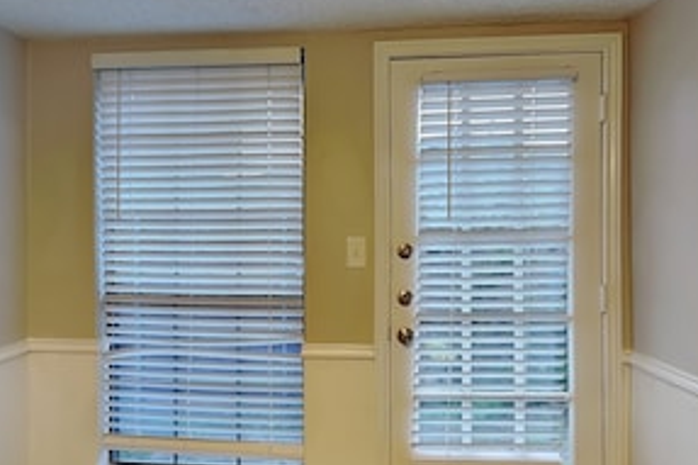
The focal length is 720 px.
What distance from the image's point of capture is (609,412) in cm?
277

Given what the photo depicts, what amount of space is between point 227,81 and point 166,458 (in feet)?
5.29

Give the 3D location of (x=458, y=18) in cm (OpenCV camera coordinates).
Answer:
(40, -78, 275)

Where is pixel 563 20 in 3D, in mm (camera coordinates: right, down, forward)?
(794, -783, 2816)

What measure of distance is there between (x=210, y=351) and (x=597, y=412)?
1.55 m

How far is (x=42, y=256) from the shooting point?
9.68 ft

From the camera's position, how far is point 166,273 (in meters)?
2.95

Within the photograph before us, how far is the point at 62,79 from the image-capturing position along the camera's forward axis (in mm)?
2967

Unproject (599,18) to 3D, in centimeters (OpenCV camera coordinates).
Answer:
(92, -78, 280)

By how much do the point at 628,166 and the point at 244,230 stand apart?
151 centimetres

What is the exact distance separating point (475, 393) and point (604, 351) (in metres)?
0.51

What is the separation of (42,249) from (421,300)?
5.24 ft

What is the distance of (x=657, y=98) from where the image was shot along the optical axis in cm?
262

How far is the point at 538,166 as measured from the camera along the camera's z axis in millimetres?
2812

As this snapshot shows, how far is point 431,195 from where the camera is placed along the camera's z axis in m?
2.84

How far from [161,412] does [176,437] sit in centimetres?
12

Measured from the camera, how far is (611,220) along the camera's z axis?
2.80m

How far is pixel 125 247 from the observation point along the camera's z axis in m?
2.96
